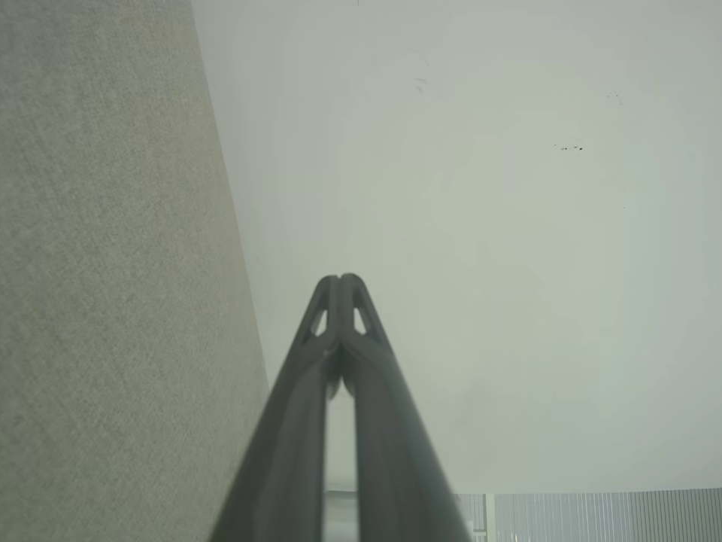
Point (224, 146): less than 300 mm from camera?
Nope
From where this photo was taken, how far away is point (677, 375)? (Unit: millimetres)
That's 807 mm.
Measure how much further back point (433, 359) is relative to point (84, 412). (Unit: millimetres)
About 683 mm further away.
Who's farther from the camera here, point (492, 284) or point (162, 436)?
Point (492, 284).
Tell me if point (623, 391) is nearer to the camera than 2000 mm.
Yep
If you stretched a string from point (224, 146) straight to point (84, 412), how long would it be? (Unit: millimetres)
I'd say 488 mm.
